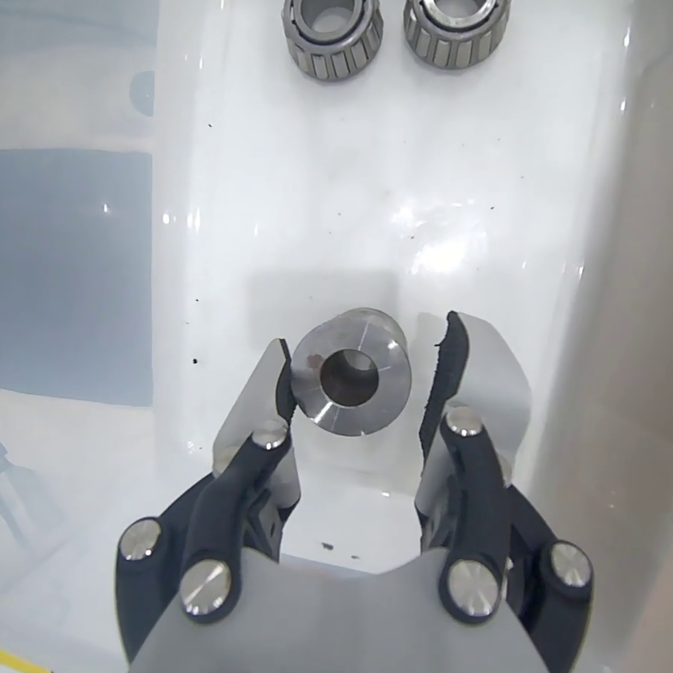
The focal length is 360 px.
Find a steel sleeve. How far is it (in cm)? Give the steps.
Position in the image: (348, 383)
Edge pixels: (341, 314), (359, 435)
Apparent size = √((359 − 341)² + (435 − 314)²) = 122 px
Physical size ≈ 3.9 cm
Depth = focal length × physical size ÷ apparent size = 360 × 3.9 ÷ 122 = 11.5 cm
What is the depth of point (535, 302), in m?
0.144
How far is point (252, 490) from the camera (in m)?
0.077
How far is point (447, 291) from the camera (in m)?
0.149
